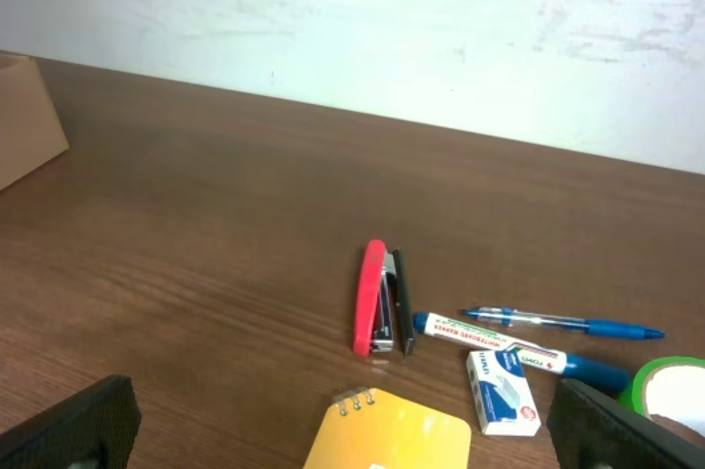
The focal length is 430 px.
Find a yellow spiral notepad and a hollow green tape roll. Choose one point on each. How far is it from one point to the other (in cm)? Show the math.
Yellow spiral notepad: pixel (385, 439), depth ≈ 23.4 cm
Hollow green tape roll: pixel (685, 388), depth ≈ 24.5 cm
Difference across the image ≈ 17.5 cm
Depth difference = 24.5 - 23.4 = 1.1 cm
Distance = √(difference across the image² + depth difference²) = √(17.5² + 1.1²) = 17.5 cm
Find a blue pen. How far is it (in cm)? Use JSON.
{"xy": [504, 317], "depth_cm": 31.7}
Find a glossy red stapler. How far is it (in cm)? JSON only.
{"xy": [383, 271], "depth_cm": 33.2}
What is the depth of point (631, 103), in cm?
51.3
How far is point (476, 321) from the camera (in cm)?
32.2
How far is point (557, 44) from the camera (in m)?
0.504
